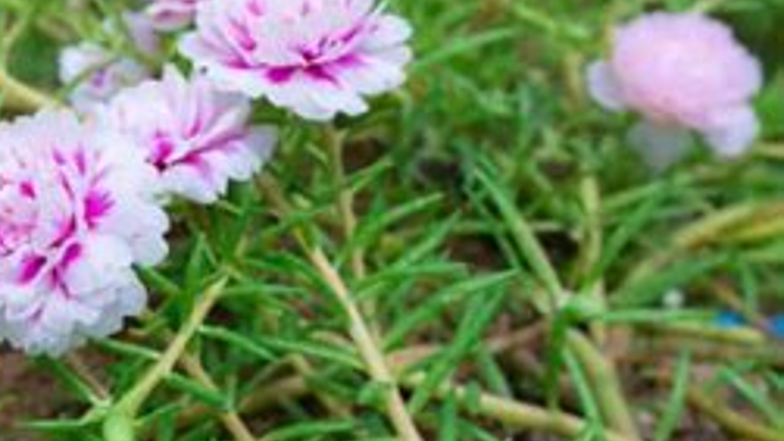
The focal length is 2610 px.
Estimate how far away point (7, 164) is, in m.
0.48
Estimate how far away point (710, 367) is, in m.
0.61
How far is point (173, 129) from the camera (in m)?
0.49
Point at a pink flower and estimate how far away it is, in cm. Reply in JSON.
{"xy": [51, 233], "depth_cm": 46.9}
